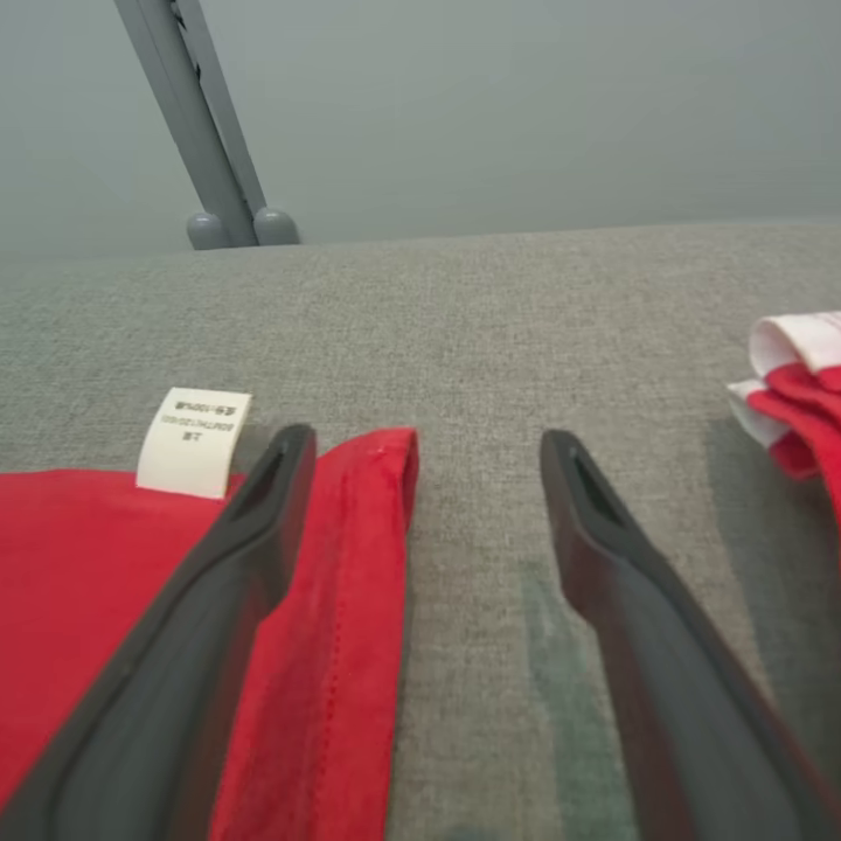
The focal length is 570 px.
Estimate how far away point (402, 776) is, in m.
0.111
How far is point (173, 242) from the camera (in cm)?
58.2
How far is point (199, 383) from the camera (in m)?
0.198
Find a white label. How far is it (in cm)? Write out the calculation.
Position in the image: (194, 444)
Endpoints: (177, 492), (206, 390)
Span in the image = sqrt((206 - 177)^2 + (492 - 390)^2) = 106 px
Actual span ≈ 2.9 cm
Distance from the camera = focal length * actual span / span in the image = 570 * 2.9 / 106 = 15.6 cm
